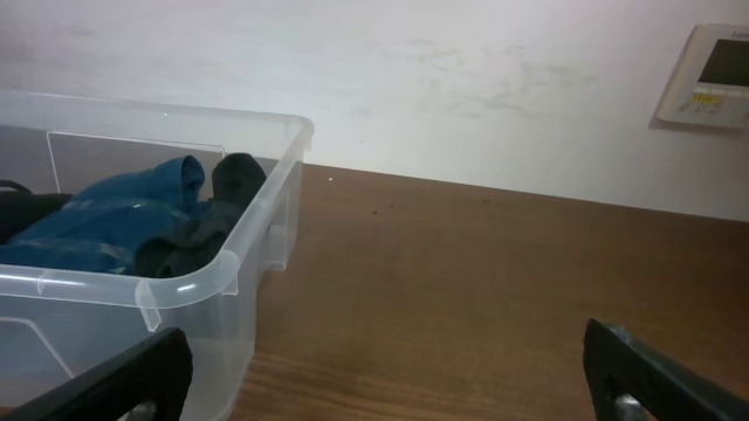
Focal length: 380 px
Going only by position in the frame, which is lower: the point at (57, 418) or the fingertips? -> In the frame, the point at (57, 418) appears lower than the fingertips.
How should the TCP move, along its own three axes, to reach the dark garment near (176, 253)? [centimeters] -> The hand-frame displacement from the fingertips to the dark garment near (176, 253) is 12.5 centimeters to the left, 5.5 centimeters down and 13.5 centimeters forward.
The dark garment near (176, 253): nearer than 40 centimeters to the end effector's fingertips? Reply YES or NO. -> YES
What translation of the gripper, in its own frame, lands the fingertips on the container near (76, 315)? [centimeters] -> Using the gripper's own axes, the move from the fingertips to the container near (76, 315) is 14.4 centimeters to the left, 5.2 centimeters down and 7.2 centimeters forward.
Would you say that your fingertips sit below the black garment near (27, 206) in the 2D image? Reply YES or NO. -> YES.
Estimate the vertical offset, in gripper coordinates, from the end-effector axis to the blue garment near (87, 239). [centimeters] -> For the arm to point straight at the blue garment near (87, 239), its up/down shift in the end effector's frame is 7.5 centimeters down.
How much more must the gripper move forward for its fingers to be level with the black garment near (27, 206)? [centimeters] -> 24.3 centimeters in the pointing direction.
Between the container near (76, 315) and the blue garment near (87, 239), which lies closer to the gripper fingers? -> The container — that one's closer.
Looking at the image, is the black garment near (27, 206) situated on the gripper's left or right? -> Left, judging by the image.
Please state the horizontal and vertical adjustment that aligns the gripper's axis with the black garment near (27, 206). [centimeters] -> Go 31.9 centimeters to the left and 7.1 centimeters down.
